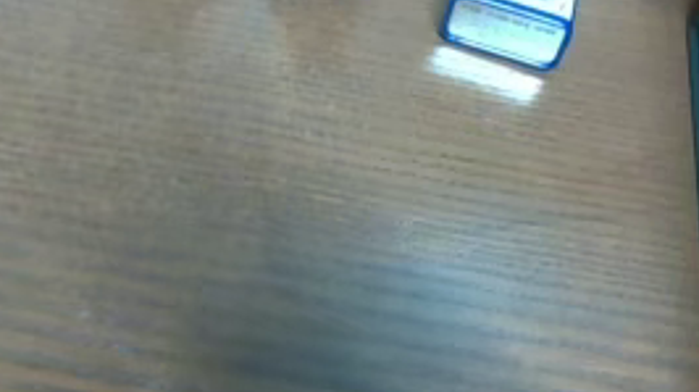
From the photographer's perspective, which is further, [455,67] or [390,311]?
[455,67]

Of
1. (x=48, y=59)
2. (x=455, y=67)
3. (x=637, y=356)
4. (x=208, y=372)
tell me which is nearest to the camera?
(x=208, y=372)

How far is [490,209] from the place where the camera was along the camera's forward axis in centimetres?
24.5

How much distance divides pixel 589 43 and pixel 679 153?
50mm

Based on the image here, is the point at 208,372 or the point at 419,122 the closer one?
the point at 208,372

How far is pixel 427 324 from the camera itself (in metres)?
0.222

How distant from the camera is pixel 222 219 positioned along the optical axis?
0.230 meters

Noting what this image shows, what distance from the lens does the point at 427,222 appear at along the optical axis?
24.0 centimetres

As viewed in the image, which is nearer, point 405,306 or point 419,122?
point 405,306

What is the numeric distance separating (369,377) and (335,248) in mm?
37

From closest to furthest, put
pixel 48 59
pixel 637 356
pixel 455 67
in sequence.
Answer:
pixel 637 356 < pixel 48 59 < pixel 455 67

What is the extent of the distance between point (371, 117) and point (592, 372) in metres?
0.097

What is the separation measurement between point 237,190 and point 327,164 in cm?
2.7

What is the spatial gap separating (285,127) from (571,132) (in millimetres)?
90

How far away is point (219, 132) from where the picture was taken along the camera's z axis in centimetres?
24.5

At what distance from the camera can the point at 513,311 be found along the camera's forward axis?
0.751 ft

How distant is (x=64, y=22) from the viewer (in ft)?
0.847

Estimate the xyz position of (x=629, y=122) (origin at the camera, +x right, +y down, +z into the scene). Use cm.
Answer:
(9.1, -2.4, 27.3)

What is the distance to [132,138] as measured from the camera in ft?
0.786

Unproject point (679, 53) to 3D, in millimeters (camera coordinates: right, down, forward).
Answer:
(116, -50, 294)

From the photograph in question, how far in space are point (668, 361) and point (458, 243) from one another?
2.55 inches

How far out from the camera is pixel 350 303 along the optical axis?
0.222 meters

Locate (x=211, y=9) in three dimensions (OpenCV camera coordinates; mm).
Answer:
(-43, -59, 270)
